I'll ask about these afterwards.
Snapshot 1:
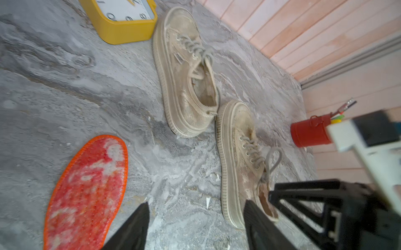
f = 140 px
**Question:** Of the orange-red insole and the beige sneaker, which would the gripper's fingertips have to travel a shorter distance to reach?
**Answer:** orange-red insole

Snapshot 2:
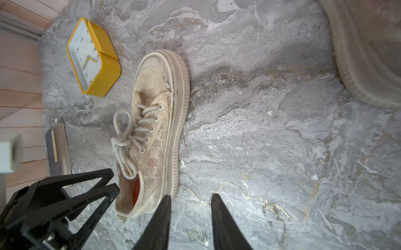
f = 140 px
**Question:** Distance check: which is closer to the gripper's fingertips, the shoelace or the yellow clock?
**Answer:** shoelace

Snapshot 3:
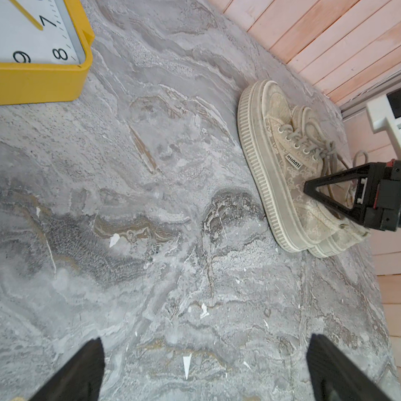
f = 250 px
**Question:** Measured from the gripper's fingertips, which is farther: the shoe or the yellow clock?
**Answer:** shoe

